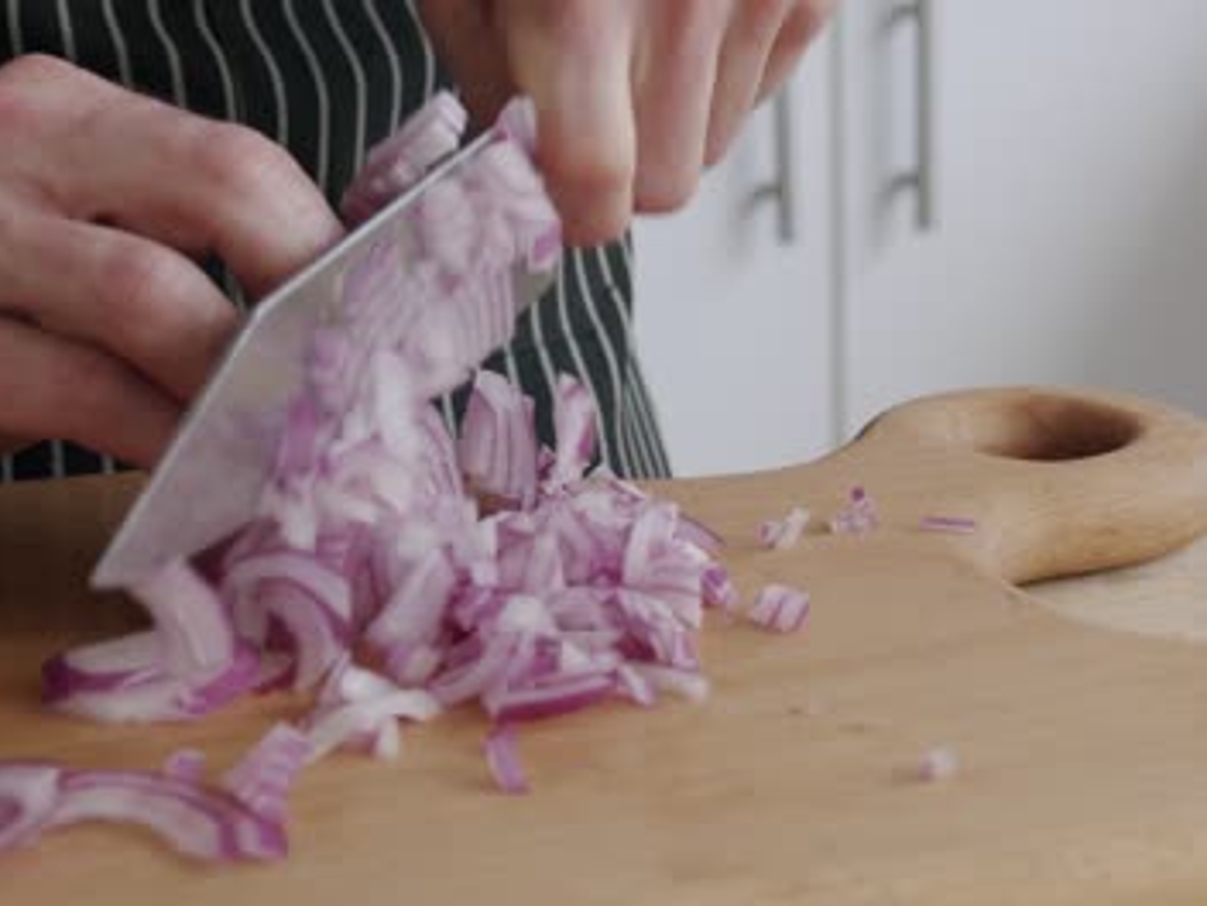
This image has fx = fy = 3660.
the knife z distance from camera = 0.737 m
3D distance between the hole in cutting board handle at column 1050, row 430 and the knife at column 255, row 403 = 0.258 m
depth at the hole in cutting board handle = 0.910 m
